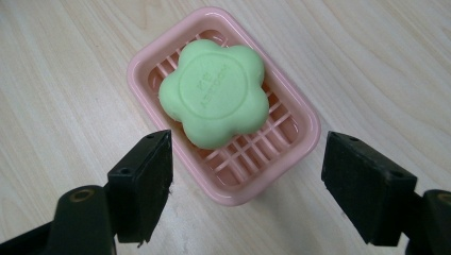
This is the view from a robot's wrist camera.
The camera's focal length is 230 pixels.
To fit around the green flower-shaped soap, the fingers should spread 0.059 meters.
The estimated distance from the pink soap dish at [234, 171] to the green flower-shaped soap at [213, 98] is 0.056 meters.
